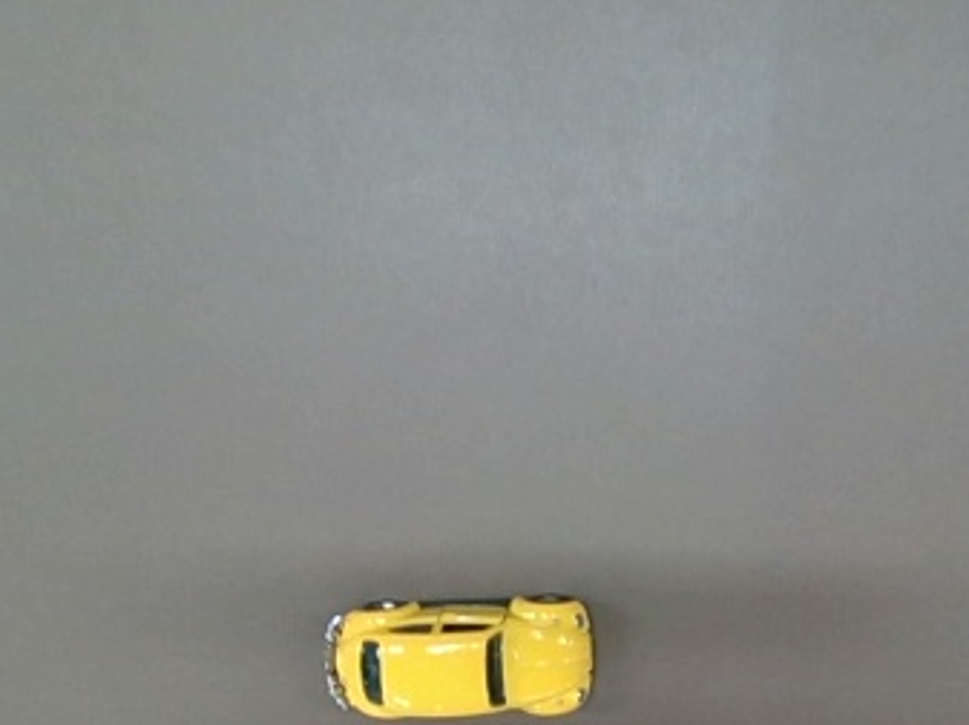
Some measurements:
**What's the camera's distance to the yellow beetle car at (452, 657) in meters? Just the number.**
0.436

**Does the yellow beetle car at (452, 657) measure less than 0.1 metres from side to side?**
Yep

**The yellow beetle car at (452, 657) length in meters? Just the number.**
0.107

